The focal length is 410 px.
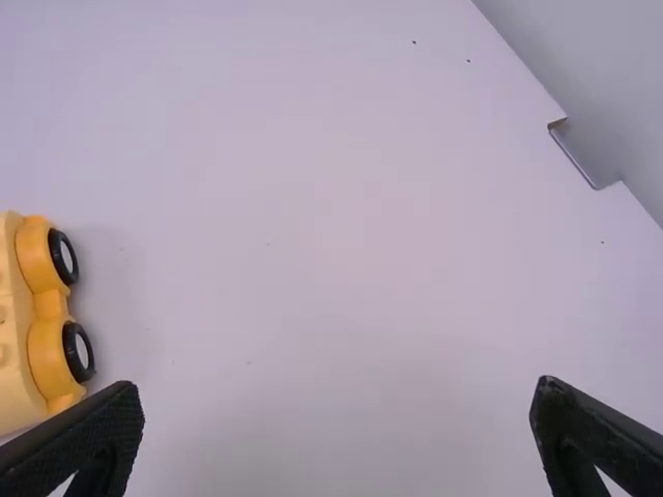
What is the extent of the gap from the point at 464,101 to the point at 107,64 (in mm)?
256

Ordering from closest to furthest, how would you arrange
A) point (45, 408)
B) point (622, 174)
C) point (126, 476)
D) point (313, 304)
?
point (126, 476) < point (45, 408) < point (313, 304) < point (622, 174)

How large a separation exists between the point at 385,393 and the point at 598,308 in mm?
157

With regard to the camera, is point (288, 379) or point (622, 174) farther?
point (622, 174)

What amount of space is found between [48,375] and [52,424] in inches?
4.46

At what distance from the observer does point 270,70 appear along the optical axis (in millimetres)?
290

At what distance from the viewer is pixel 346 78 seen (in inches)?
11.86

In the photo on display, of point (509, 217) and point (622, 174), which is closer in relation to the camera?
point (509, 217)

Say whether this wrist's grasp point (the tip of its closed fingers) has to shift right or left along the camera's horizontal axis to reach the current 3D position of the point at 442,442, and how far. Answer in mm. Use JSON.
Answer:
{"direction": "right", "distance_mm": 56}

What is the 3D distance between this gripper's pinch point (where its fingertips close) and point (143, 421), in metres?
0.047

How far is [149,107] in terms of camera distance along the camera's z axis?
0.257 metres

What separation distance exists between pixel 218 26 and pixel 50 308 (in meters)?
0.230

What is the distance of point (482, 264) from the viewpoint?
0.844ft

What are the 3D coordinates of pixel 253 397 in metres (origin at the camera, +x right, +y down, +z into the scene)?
(-0.039, 0.071, 0.200)

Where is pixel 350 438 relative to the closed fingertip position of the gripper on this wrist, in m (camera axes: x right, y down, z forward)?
(0.008, 0.057, 0.106)

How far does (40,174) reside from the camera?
0.739 ft

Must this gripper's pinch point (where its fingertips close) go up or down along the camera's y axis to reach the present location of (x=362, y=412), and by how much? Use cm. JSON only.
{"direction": "down", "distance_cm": 4.6}

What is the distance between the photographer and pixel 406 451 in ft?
0.667

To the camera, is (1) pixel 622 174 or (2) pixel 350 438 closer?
(2) pixel 350 438

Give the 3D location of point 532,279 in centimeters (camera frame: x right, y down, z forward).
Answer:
(12.9, 1.7, 26.0)

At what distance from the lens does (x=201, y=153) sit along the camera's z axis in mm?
251

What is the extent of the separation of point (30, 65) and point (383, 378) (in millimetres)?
287

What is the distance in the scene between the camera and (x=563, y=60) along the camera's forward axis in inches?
13.59

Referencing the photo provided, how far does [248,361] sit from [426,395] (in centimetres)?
9.6

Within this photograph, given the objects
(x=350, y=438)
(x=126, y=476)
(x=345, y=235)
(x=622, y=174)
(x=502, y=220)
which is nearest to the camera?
(x=126, y=476)

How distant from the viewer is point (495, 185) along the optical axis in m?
0.287

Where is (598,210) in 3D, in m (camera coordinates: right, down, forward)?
(0.196, -0.031, 0.297)
